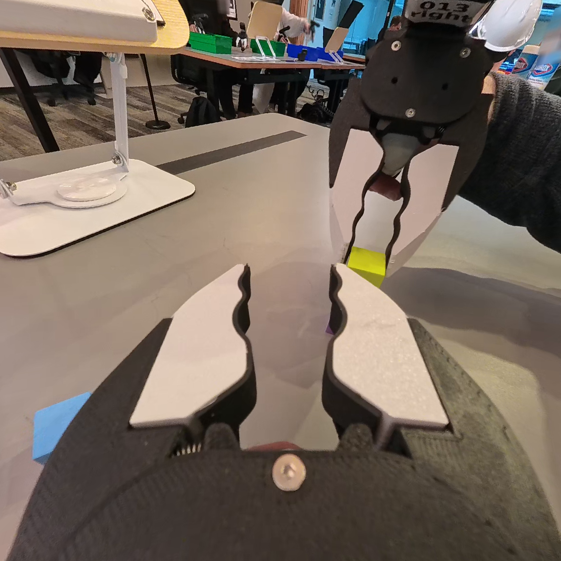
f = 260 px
Pixel (x=62, y=84) or pixel (x=516, y=32), farther from camera?
pixel (x=62, y=84)

Which of the two, pixel (x=390, y=97) or pixel (x=63, y=137), is further from the camera?
pixel (x=63, y=137)

Would you say pixel (x=462, y=304) lies more than 20 cm from where the camera is? (yes/no)
yes

Camera distance of pixel (x=315, y=315) (centimetres)? Round it. Digits only.
24

distance camera pixel (x=515, y=87)
Give it in centimetres. Round it. Digits only.
20

